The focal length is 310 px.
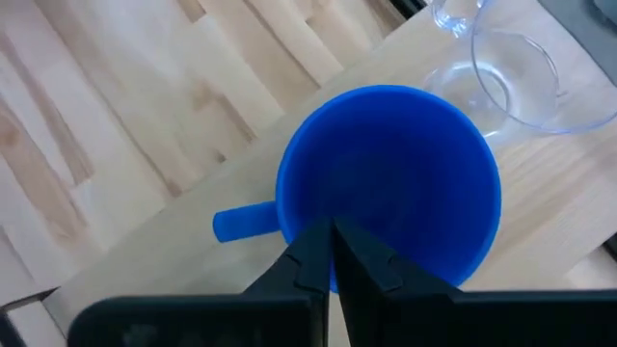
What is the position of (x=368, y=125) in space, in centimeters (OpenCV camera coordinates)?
(3.0, -2.4, 15.3)

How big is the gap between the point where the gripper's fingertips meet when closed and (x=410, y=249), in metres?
0.060

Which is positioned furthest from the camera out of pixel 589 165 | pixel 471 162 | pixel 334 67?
pixel 334 67

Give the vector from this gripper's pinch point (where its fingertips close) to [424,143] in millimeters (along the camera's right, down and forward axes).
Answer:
(44, -33, 37)

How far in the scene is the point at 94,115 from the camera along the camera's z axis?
1.253 ft

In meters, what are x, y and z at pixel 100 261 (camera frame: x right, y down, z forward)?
(-0.146, 0.062, 0.220)

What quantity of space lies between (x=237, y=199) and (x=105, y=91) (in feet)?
0.937

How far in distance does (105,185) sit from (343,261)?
14.87 inches

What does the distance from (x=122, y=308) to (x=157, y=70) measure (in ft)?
1.351

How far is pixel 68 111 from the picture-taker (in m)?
0.384

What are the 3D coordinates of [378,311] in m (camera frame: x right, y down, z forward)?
(0.015, 0.028, 0.064)

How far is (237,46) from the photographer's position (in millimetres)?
383

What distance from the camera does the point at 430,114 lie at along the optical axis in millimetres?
131

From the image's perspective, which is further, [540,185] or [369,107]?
[540,185]

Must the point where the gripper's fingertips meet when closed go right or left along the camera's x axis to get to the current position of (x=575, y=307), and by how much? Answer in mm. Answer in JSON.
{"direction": "right", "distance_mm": 20}

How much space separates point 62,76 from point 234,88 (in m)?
0.221

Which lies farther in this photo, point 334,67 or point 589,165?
point 334,67

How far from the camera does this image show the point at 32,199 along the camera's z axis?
0.374 m

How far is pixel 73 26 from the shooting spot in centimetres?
39.5

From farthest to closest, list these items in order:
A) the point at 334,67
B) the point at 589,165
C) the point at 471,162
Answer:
the point at 334,67 → the point at 589,165 → the point at 471,162

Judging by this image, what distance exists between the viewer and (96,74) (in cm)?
38.7

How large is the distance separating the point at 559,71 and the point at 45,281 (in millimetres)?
539

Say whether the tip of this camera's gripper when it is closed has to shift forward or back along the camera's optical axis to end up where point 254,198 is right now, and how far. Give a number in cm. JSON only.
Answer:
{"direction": "forward", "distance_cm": 11.0}

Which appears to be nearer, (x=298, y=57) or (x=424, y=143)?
(x=424, y=143)

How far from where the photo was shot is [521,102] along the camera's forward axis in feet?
0.708

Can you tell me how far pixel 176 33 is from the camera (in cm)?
38.8
